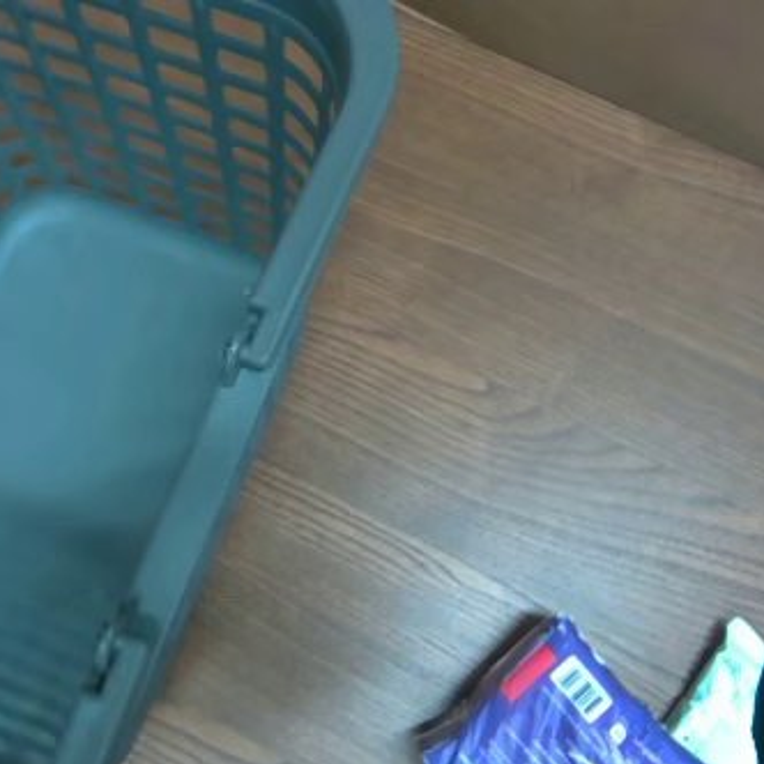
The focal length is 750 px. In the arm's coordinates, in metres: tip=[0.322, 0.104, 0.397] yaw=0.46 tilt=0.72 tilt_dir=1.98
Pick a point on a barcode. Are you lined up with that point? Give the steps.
Barcode: at (571, 677)
Where the gripper would land if lowered straight down: (324, 630)
Gap right in the picture ≈ 0.140 m
Gap up in the picture ≈ -0.024 m
Picture right, in the arm's axes = (cos(yaw), sin(yaw)) = (cos(0.46), sin(0.46)) = (0.896, 0.444)
Picture up, in the arm's axes = (-sin(yaw), cos(yaw)) = (-0.444, 0.896)
Move = gap right × picture right + gap up × picture up = 0.140 × (0.896, 0.444) + (-0.024) × (-0.444, 0.896) = (0.136, 0.041) m
Goal = tip + move = (0.322, 0.104) + (0.136, 0.041) = (0.458, 0.145) m
Distance to move = √(0.136² + 0.041²) = 0.142 m
Lined up (within 0.02 m)? 0.142 ≥ 0.02, so no
